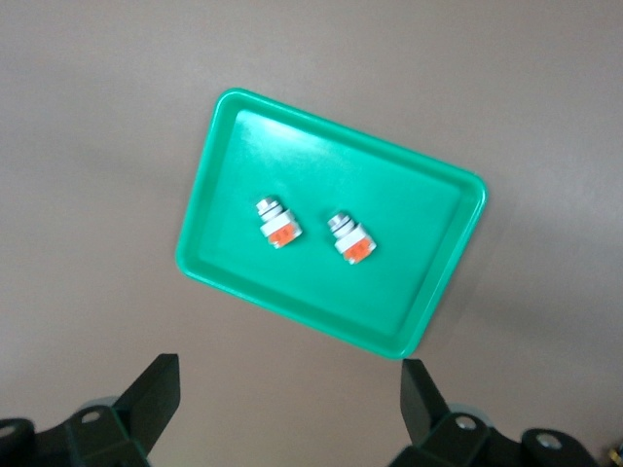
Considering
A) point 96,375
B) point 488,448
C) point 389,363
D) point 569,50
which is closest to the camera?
point 488,448

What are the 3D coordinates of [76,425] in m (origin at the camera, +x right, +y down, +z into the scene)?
(-0.064, 0.051, 0.101)

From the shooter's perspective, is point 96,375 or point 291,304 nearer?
point 291,304

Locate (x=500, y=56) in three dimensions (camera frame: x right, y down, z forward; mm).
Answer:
(206, -200, 414)

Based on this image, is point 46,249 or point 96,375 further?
point 96,375

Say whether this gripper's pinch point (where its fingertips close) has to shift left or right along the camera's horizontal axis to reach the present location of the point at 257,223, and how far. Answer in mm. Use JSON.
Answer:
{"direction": "left", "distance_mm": 65}

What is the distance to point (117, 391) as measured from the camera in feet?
1.95

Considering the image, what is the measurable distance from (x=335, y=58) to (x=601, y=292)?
42.7cm

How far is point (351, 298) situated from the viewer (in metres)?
0.50

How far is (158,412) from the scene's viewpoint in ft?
0.43

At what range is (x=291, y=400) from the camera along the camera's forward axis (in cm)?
55.2

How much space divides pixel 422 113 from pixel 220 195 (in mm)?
272

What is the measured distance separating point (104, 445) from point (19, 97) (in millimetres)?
594

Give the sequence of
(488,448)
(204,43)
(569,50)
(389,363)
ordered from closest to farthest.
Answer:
1. (488,448)
2. (569,50)
3. (204,43)
4. (389,363)

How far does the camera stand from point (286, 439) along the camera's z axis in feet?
1.87

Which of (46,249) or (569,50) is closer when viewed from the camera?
(569,50)

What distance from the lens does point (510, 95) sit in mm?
422

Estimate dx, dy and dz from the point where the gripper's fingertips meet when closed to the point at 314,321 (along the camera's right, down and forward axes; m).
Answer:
(0.011, 0.048, 0.331)

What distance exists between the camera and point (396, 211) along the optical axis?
1.537 ft

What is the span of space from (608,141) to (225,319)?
52.2 cm

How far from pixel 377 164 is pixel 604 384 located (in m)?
0.41

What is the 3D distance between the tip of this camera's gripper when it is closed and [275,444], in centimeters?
48.4

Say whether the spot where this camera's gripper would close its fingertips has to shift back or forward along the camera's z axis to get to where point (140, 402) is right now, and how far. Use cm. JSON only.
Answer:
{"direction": "back", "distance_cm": 4.7}

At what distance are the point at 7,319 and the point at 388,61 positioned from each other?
26.83 inches

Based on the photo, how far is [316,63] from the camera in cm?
44.3

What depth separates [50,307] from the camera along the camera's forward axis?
577mm

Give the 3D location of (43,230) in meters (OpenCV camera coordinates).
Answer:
(-0.397, -0.011, 0.547)
